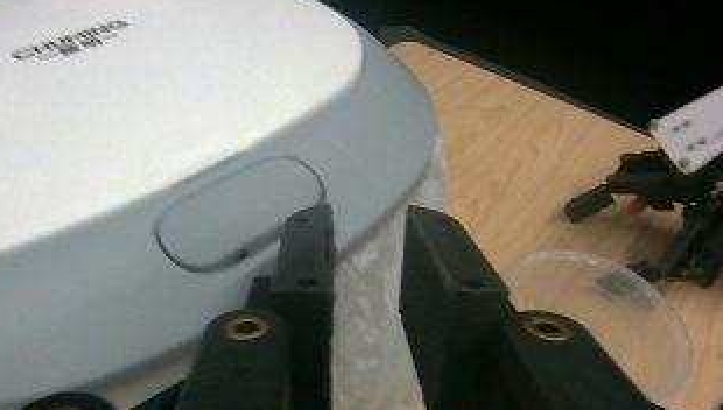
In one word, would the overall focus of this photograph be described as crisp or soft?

Soft

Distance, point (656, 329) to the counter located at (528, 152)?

256 mm.

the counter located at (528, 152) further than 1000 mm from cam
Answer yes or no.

No.

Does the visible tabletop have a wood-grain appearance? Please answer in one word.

Yes

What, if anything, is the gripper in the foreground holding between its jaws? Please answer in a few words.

Nothing; the jaws are open.

